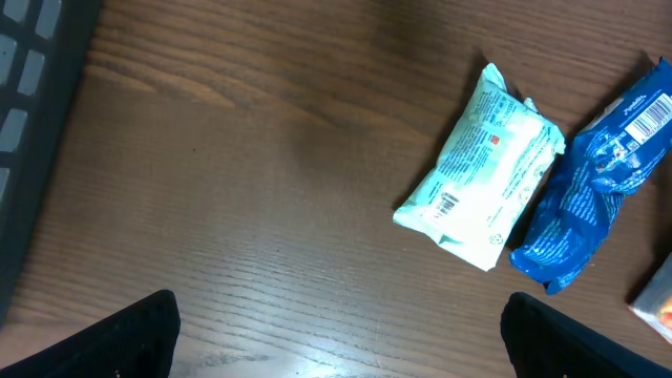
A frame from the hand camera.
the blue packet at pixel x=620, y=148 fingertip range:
10.2 in
